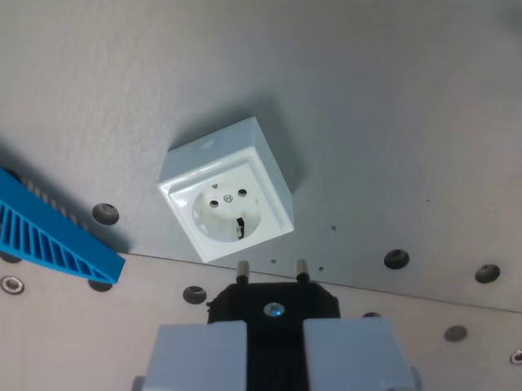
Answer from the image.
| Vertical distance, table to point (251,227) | 4.7 centimetres. |
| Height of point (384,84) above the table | 0.0 centimetres. |
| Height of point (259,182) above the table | 5.0 centimetres. |
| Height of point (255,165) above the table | 4.9 centimetres. |
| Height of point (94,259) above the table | 2.7 centimetres. |
